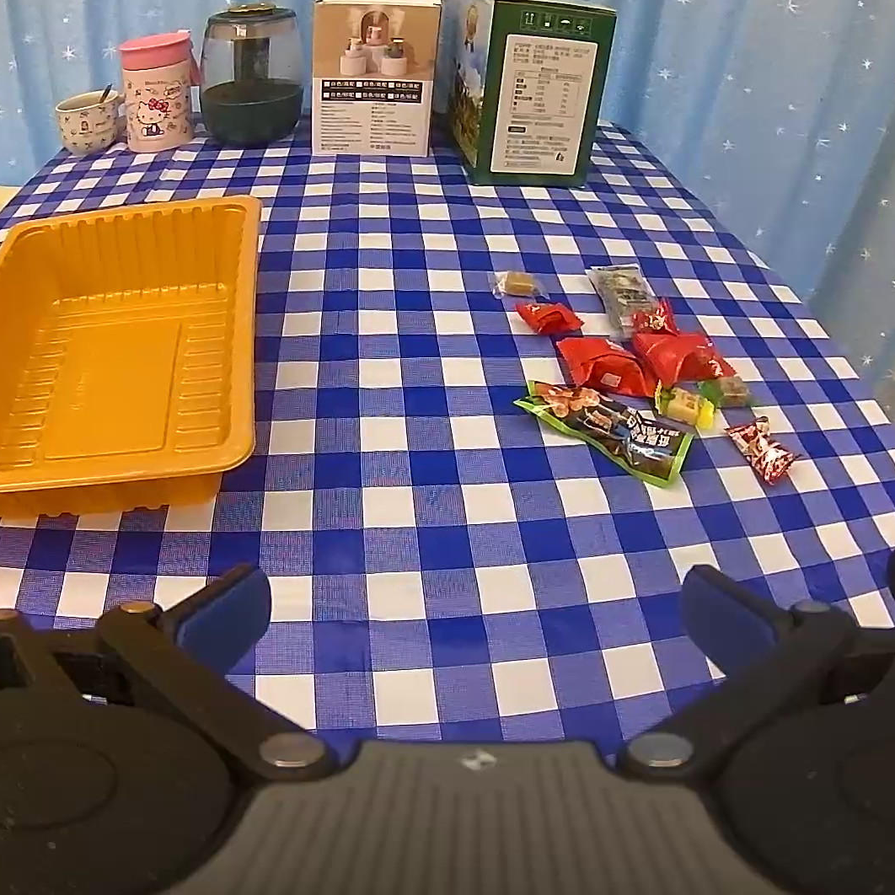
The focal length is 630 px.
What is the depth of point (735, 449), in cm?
40.3
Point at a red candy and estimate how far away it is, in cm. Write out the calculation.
Location: (599, 365)
Edge pixels: (563, 358), (647, 372)
Apparent size = sqrt((647 - 563)**2 + (372 - 358)**2) = 85 px
Real size ~ 5.9 cm
Distance = focal length * real size / apparent size = 630 * 5.9 / 85 = 43.7 cm
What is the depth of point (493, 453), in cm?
37.9
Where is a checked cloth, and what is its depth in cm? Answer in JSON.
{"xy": [473, 577], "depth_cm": 31.7}
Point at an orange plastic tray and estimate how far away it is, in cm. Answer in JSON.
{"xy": [93, 380], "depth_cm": 37.5}
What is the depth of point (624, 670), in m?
0.288
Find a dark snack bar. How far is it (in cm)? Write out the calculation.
Location: (645, 448)
Edge pixels: (528, 386), (681, 464)
Apparent size = sqrt((681 - 528)**2 + (464 - 386)**2) = 172 px
Real size ~ 11.0 cm
Distance = focal length * real size / apparent size = 630 * 11.0 / 172 = 40.3 cm
